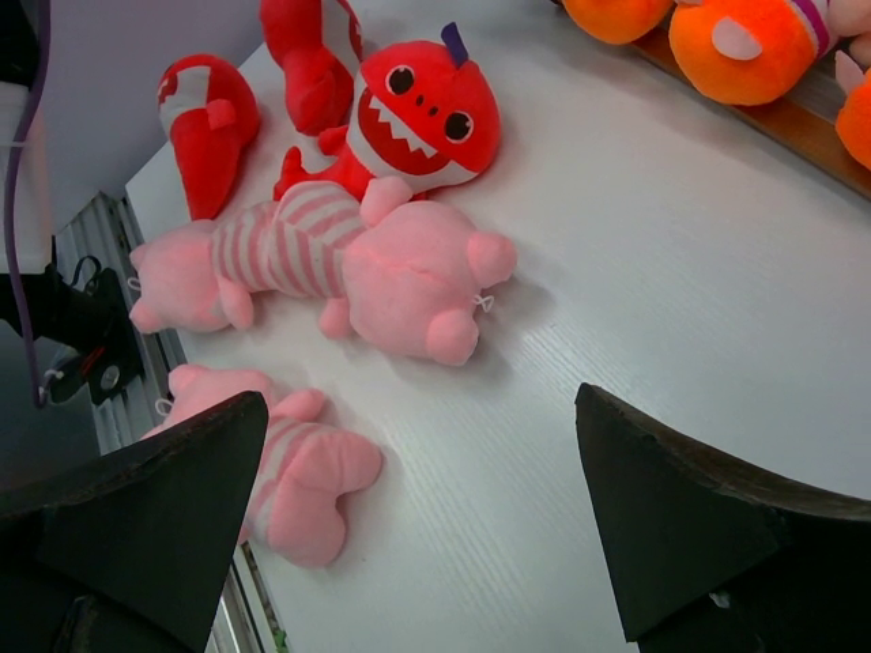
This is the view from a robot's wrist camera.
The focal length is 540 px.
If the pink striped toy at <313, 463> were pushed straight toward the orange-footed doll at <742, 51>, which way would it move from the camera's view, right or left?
right
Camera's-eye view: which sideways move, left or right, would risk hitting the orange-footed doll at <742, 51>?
right
